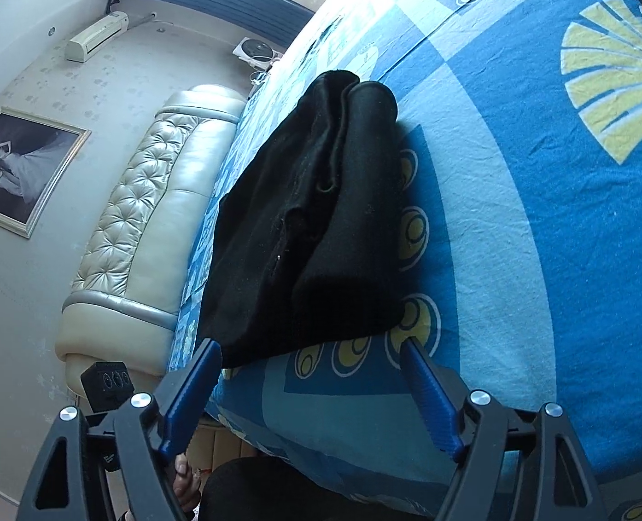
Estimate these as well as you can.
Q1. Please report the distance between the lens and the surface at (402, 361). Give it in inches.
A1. It's roughly 4.3 in from the lens.

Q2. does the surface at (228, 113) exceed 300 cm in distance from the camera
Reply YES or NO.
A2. NO

